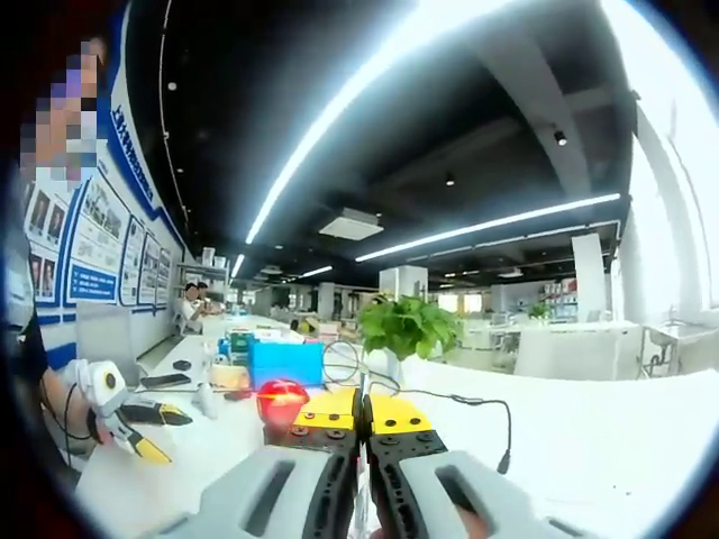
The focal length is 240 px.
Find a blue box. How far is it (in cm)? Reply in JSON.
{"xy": [293, 362], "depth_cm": 64.8}
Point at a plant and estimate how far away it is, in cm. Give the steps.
Position in the image: (408, 326)
Edge pixels: (408, 296), (410, 353)
Span in pixels = √((410 - 408)² + (353 - 296)²) = 57 px
Real span ≈ 18.7 cm
Distance from the camera = focal length · real span / span in pixels = 240 · 18.7 / 57 = 78.7 cm
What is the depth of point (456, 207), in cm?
349.8
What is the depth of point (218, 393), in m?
0.487
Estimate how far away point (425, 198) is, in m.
3.392
